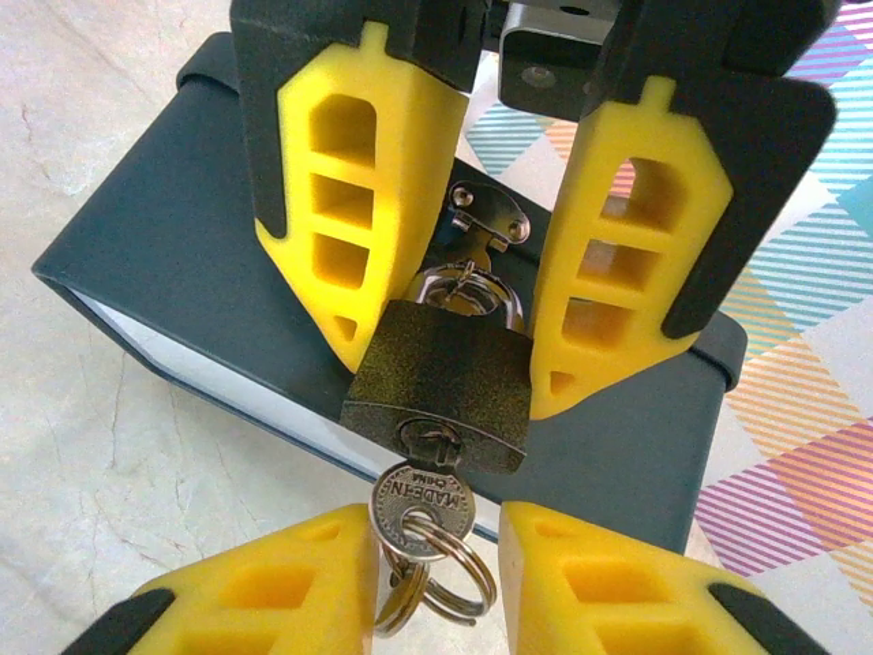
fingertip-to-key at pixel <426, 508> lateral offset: 2 millimetres left
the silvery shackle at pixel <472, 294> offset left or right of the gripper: 7 millimetres right
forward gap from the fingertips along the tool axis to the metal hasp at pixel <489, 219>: 56 millimetres
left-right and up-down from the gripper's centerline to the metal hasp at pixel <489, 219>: 12 millimetres right, 40 millimetres up
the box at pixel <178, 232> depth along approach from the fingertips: 49 millimetres
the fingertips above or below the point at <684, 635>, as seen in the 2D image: above
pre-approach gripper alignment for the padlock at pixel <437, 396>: 0 millimetres left, 23 millimetres up
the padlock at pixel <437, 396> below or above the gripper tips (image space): above
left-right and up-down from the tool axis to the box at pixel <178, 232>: 58 millimetres left, 39 millimetres up
